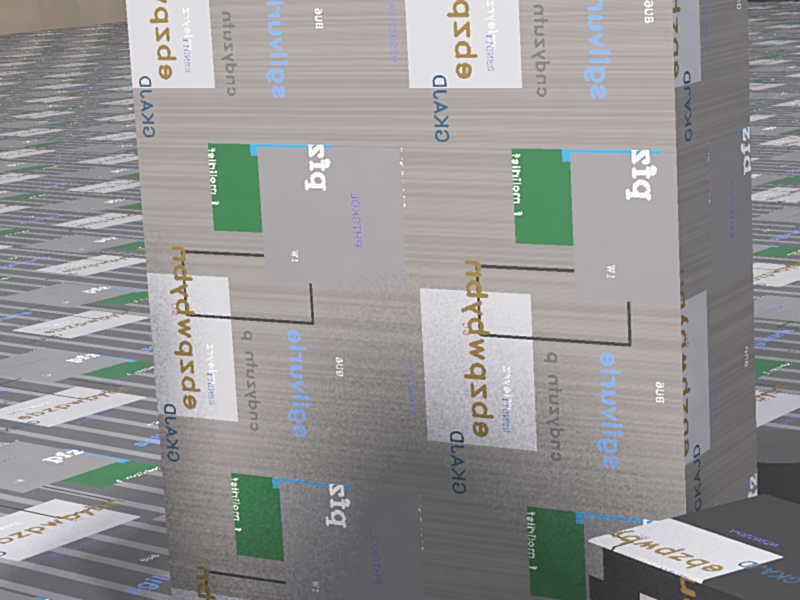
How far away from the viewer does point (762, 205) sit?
5.408 feet

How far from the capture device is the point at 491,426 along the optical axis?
0.633 meters

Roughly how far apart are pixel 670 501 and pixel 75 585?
0.289 m

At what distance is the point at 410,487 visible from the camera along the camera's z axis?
65.2cm

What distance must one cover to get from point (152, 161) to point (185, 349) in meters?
0.063

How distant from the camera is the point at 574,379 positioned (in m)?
0.615

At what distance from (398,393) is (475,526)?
0.156 ft

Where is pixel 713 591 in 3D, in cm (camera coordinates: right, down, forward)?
(8.0, 7.4, 52.8)

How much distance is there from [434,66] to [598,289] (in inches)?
3.26

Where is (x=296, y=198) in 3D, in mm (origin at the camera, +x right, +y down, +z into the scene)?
(-33, -32, 653)

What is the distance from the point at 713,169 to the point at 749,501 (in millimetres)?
97

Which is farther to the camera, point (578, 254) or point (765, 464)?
point (765, 464)

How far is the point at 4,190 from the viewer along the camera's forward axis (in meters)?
1.984

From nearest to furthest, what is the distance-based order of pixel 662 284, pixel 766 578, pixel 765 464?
1. pixel 766 578
2. pixel 662 284
3. pixel 765 464

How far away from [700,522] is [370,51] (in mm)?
173

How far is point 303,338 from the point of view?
0.662m

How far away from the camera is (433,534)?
2.136 feet

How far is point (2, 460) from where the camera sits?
996mm

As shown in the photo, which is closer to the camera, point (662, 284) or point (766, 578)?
point (766, 578)

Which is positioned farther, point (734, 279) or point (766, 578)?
point (734, 279)

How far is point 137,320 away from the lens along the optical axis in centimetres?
131.9

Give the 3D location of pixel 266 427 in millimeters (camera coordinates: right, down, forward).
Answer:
(-43, 41, 676)

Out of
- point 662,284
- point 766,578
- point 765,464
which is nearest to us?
point 766,578
